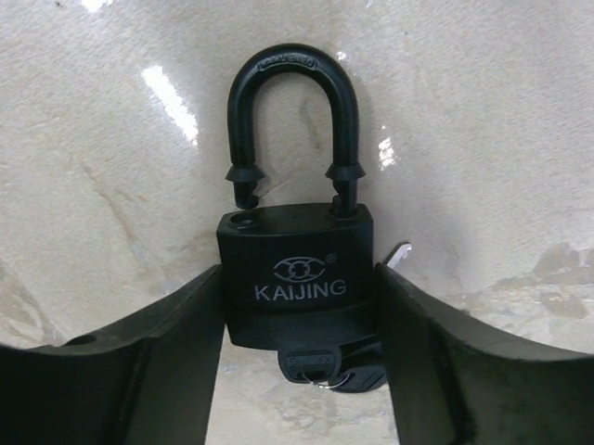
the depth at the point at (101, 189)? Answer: Its depth is about 13.2 cm.
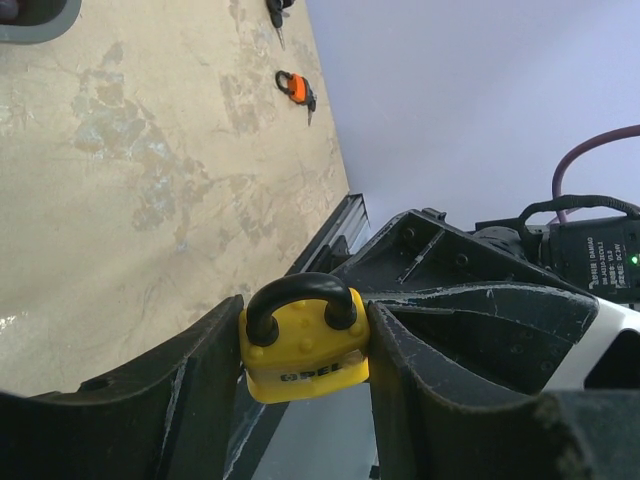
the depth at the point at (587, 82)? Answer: Its depth is about 73.2 cm.
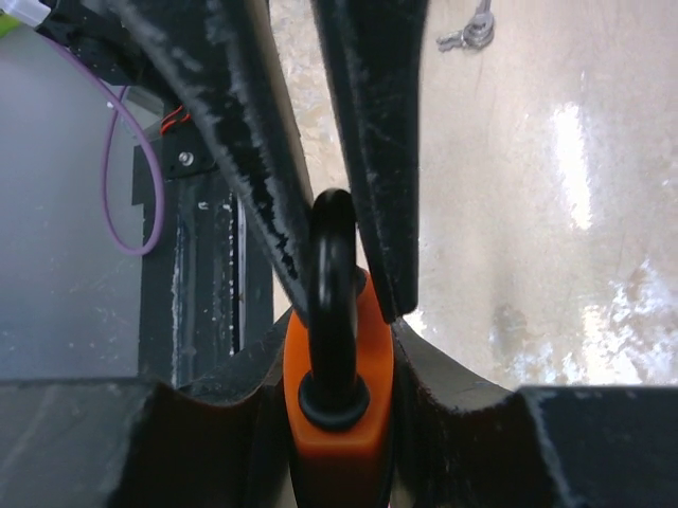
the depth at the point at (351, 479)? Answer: Its depth is about 7.4 cm.
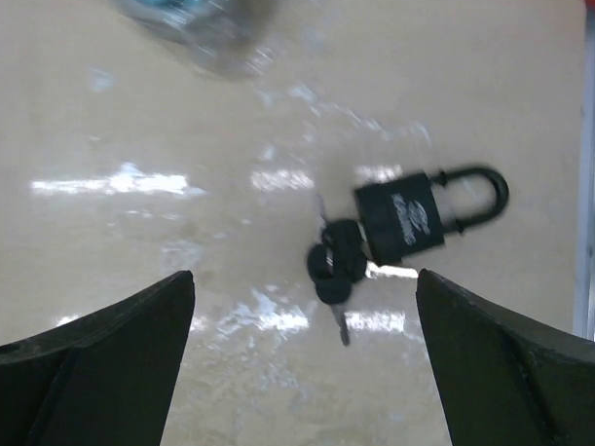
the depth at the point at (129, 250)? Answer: Its depth is about 29.1 cm.
